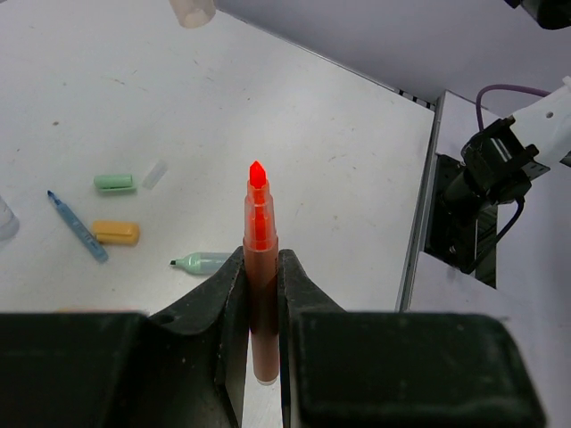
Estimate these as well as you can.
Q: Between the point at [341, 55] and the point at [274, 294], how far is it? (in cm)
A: approximately 68.8 centimeters
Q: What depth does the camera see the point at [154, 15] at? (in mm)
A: approximately 602 millimeters
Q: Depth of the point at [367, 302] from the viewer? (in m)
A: approximately 0.415 meters
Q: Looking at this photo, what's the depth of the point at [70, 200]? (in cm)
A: approximately 39.1 centimeters
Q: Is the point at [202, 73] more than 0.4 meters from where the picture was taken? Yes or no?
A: yes
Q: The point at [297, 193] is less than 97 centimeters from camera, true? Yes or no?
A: yes
